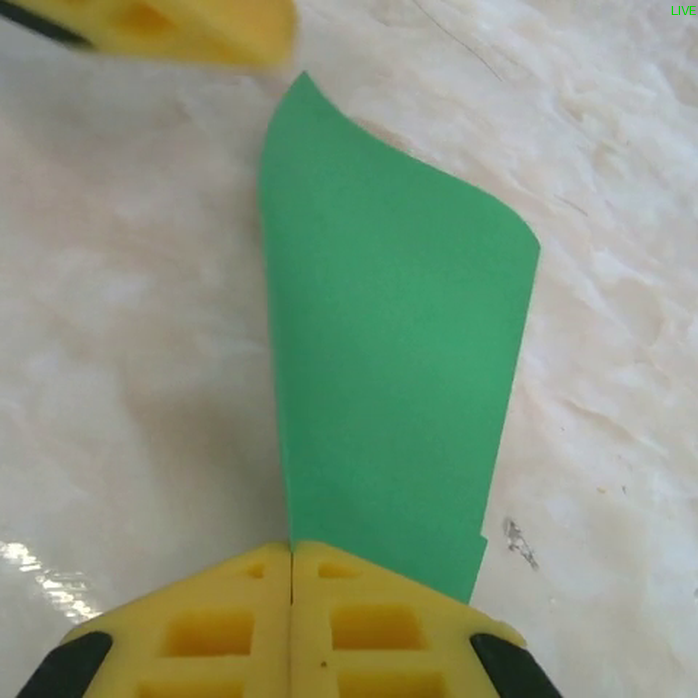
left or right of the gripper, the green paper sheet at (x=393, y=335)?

right

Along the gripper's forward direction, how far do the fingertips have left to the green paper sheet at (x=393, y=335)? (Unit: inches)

2.8 inches

